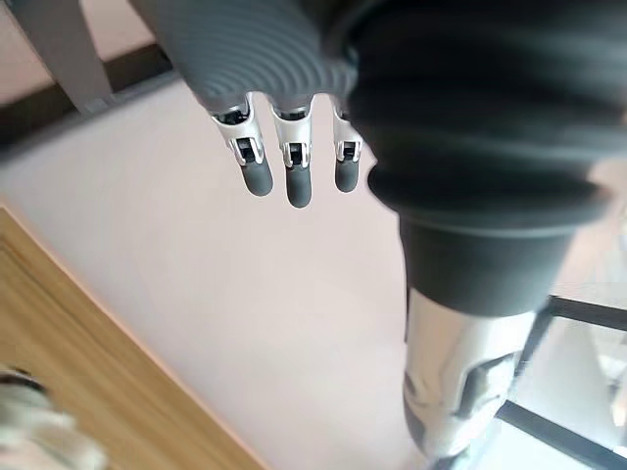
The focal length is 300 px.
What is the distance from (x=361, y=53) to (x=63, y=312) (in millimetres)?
189

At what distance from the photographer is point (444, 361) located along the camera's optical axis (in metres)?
0.075

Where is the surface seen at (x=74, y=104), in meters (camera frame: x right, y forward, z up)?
(-0.148, 0.176, 0.082)

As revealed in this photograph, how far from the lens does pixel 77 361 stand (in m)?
0.156

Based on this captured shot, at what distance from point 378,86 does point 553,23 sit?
0.92 inches

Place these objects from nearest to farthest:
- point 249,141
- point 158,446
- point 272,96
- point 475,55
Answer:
point 475,55, point 272,96, point 249,141, point 158,446

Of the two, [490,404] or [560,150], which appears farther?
[490,404]

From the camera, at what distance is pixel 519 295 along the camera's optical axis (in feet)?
0.179

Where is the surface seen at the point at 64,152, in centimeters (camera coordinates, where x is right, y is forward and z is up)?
(-15.8, 18.0, 5.5)

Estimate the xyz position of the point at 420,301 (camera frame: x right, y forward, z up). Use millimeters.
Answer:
(22, 68, -13)

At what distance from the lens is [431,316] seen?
0.222ft

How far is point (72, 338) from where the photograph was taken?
155mm

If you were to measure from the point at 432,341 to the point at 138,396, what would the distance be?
0.588 ft

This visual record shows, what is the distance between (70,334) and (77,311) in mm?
12

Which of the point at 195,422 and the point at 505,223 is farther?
the point at 195,422

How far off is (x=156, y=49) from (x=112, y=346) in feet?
0.609

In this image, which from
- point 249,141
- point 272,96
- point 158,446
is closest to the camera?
point 272,96

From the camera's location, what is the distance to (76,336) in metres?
0.156

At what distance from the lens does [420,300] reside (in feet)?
0.222

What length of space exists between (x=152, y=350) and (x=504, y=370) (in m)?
0.219

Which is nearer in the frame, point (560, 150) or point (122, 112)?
point (560, 150)

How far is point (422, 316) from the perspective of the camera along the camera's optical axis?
70mm

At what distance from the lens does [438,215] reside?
5.3 cm
